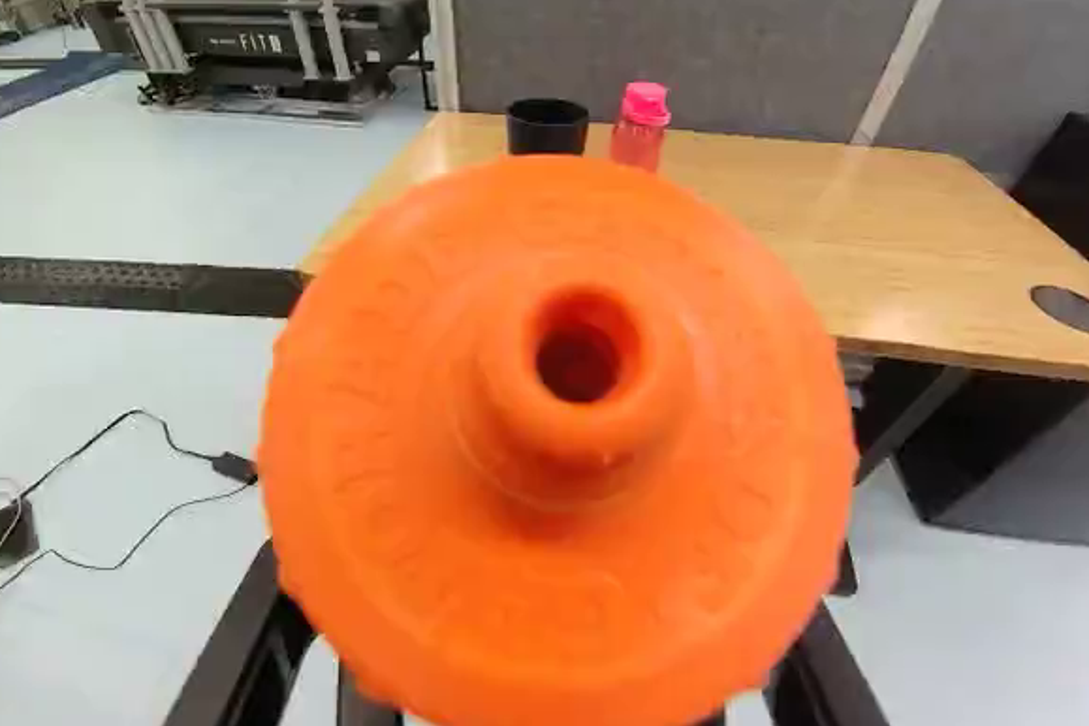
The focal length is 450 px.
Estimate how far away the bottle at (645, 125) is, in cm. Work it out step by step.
Physical size ~ 5.8 cm
Endpoints: (619, 118), (664, 130)
Size in the image = sqrt((664 - 619)**2 + (130 - 118)**2) = 47 px
Depth = focal length * physical size / size in the image = 450 * 5.8 / 47 = 55.5 cm
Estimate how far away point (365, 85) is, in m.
2.893
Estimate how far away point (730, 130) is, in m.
0.946
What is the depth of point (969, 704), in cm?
80.8
